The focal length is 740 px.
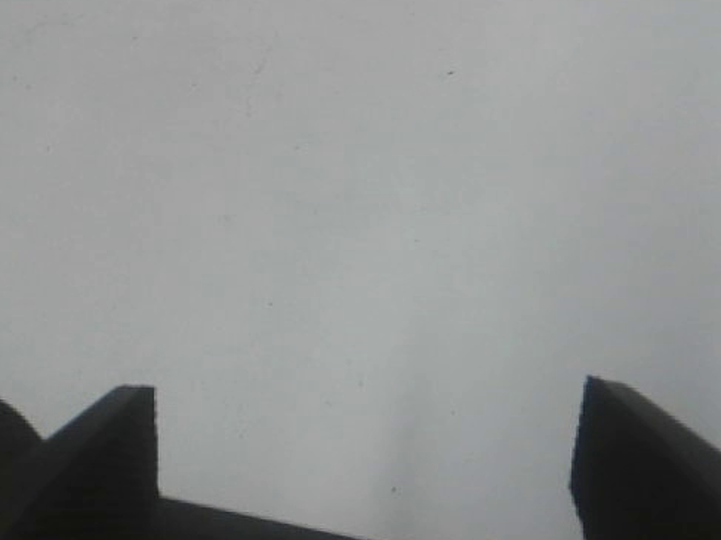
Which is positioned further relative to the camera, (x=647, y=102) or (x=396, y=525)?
(x=647, y=102)

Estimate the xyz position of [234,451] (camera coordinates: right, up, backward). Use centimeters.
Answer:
(-5.2, -7.6, -31.1)

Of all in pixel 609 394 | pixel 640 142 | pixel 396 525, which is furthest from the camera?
pixel 640 142

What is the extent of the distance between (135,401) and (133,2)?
0.293m

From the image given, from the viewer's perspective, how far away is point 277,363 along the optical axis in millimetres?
320

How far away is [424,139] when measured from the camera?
345 mm

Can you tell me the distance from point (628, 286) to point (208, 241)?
19.0 centimetres

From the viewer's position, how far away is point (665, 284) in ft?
1.106

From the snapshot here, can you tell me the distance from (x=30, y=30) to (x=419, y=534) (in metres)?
0.285

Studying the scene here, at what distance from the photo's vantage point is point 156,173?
33.4 cm

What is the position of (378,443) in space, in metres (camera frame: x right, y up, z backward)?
(0.008, -0.073, -0.315)

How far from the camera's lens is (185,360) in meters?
0.318

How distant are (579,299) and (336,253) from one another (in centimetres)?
11.1

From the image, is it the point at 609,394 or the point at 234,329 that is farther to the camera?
the point at 234,329

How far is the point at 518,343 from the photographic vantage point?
0.327m

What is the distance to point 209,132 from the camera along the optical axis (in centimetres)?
34.0

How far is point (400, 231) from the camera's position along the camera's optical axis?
1.098 ft

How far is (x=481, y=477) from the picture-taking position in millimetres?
314

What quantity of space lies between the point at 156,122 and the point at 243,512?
176mm

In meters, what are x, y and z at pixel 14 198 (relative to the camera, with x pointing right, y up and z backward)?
(-0.152, 0.031, -0.328)

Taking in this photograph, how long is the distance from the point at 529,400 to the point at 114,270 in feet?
0.619

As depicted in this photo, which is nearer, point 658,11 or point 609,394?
point 609,394

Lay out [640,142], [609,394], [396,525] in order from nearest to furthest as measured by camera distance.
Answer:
[609,394]
[396,525]
[640,142]
